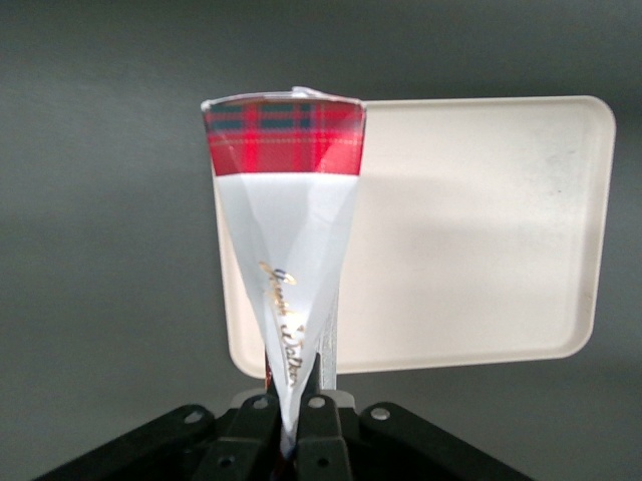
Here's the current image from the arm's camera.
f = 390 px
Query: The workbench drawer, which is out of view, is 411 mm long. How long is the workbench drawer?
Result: The workbench drawer is 411 mm long.
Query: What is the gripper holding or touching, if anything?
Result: The gripper is holding a tapered white package with a red band at its wide end.
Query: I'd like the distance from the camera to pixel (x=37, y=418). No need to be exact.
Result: It's roughly 40 centimeters from the lens.
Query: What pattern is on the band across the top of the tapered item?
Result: The band has a red and dark tartan plaid pattern.
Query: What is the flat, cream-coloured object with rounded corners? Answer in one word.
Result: Tray
